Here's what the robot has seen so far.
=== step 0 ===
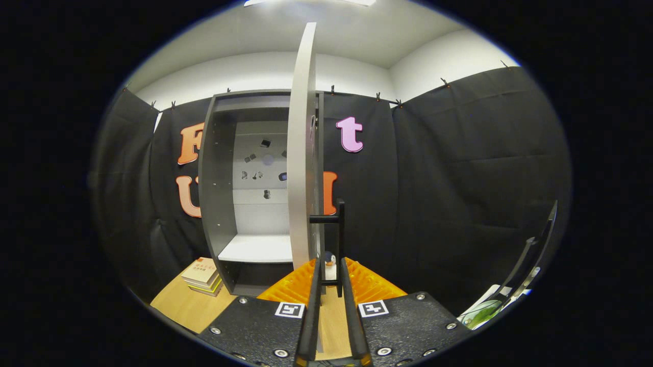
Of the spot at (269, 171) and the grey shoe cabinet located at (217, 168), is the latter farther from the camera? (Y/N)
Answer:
N
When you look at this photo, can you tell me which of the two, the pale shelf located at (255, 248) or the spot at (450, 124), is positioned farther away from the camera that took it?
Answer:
The spot at (450, 124) is more distant.
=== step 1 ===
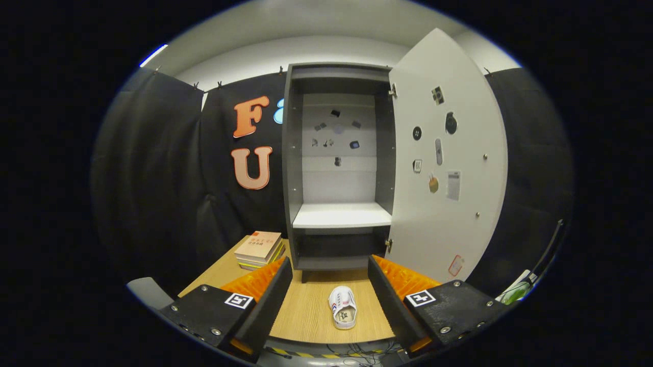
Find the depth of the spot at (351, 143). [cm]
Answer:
The depth is 72.9 centimeters.
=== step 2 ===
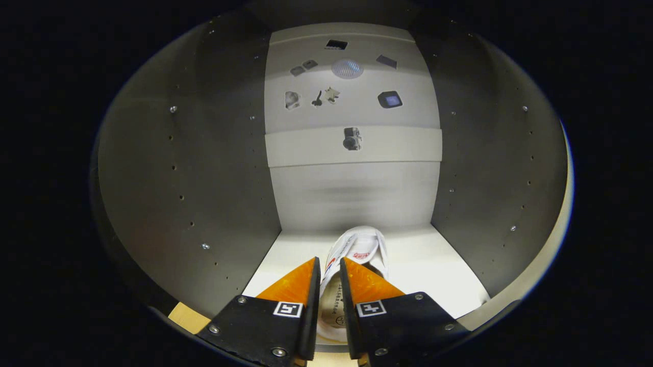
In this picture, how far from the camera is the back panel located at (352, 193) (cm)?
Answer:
About 30.8 centimeters from the camera.
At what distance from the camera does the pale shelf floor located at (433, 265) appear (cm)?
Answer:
About 20.0 centimeters from the camera.
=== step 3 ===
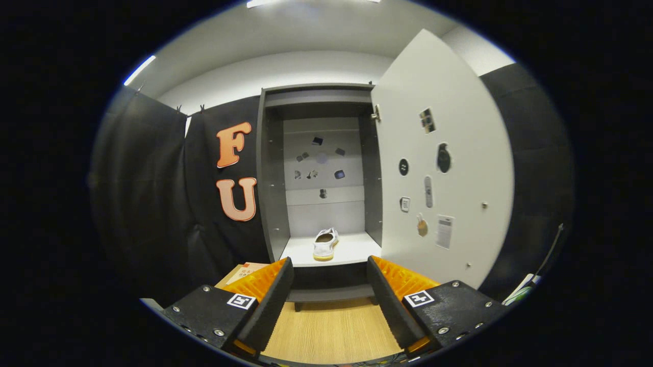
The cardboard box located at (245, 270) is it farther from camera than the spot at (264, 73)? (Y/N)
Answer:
N
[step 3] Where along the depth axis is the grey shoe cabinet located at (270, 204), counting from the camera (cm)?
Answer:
I'd estimate 46.3 centimeters.
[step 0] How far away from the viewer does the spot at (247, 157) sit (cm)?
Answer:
Maybe 66.9 centimeters.
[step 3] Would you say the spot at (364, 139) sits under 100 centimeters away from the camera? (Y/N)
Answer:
Y
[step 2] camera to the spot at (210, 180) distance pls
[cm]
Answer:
Somewhere near 15.0 centimeters.
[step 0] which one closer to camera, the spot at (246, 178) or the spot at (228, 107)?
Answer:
Looks like the spot at (228, 107).
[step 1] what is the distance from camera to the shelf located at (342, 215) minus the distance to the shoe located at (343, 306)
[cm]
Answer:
Around 21.0 centimeters, I think.
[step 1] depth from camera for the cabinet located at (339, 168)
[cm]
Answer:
It's roughly 74.6 centimeters from the lens.
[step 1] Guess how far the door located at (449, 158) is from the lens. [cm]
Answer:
About 23.5 centimeters.
